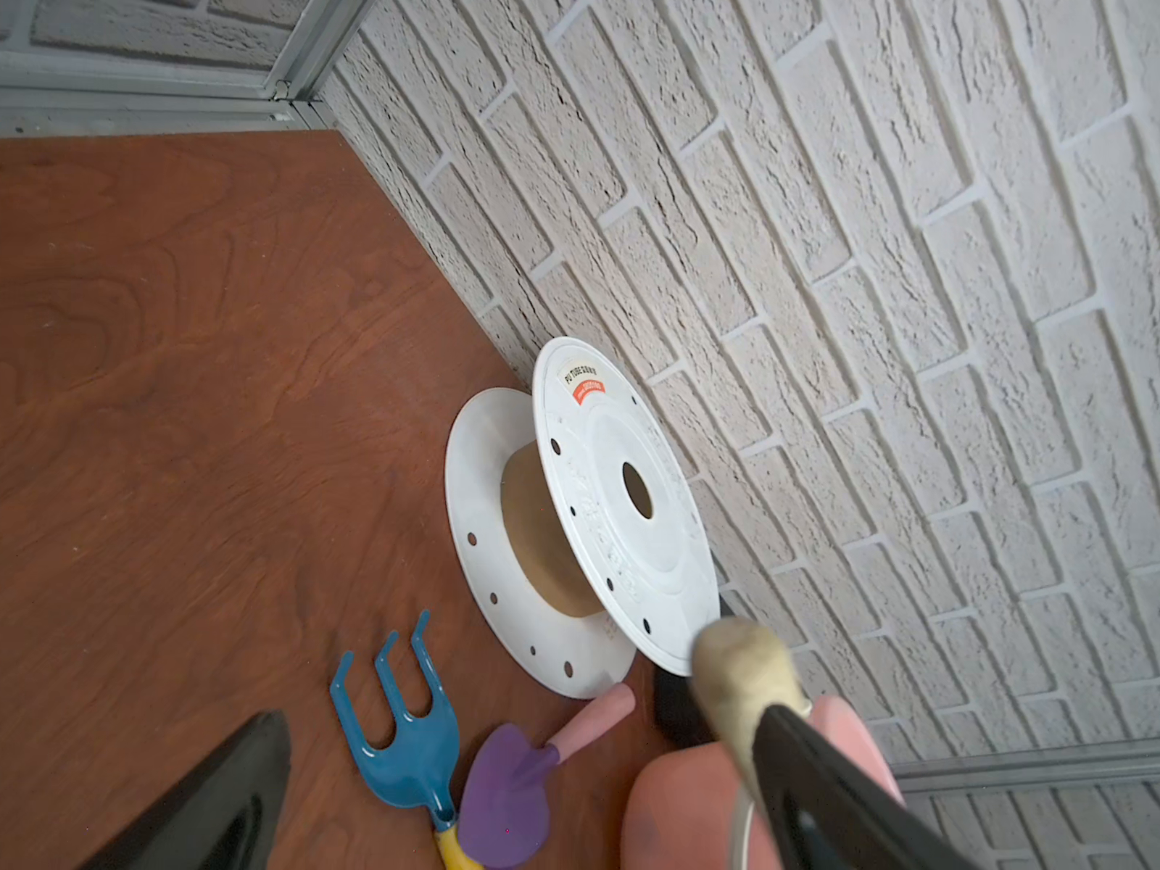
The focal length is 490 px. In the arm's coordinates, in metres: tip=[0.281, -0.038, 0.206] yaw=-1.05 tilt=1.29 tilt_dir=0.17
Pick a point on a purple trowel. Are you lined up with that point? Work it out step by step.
Purple trowel: at (503, 823)
Going straight down, the gripper lands at: (145, 787)
Gap right in the image ≈ 0.199 m
Gap up in the image ≈ -0.006 m
Image right, in the arm's axes = (cos(yaw), sin(yaw)) = (cos(-1.05), sin(-1.05)) = (0.498, -0.867)
Image up, in the arm's axes = (-sin(yaw), cos(yaw)) = (0.867, 0.498)
Move = gap right · image right + gap up · image up = 0.199 · (0.498, -0.867) + (-0.006) · (0.867, 0.498) = (0.094, -0.176) m
New position = tip + move = (0.281, -0.038) + (0.094, -0.176) = (0.375, -0.214) m
Distance to move = √(0.094² + (-0.176)²) = 0.200 m
Lined up (within 0.02 m)? 0.200 ≥ 0.02, so no
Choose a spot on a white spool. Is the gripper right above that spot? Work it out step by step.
White spool: at (639, 545)
Going straight down, the gripper lands at: (145, 787)
Gap right in the image ≈ 0.262 m
Gap up in the image ≈ 0.169 m
Image right, in the arm's axes = (cos(yaw), sin(yaw)) = (cos(-1.05), sin(-1.05)) = (0.498, -0.867)
Image up, in the arm's axes = (-sin(yaw), cos(yaw)) = (0.867, 0.498)
Move = gap right · image right + gap up · image up = 0.262 · (0.498, -0.867) + 0.169 · (0.867, 0.498) = (0.277, -0.143) m
New position = tip + move = (0.281, -0.038) + (0.277, -0.143) = (0.558, -0.181) m
Distance to move = √(0.277² + (-0.143)²) = 0.312 m
Lined up (within 0.02 m)? 0.312 ≥ 0.02, so no
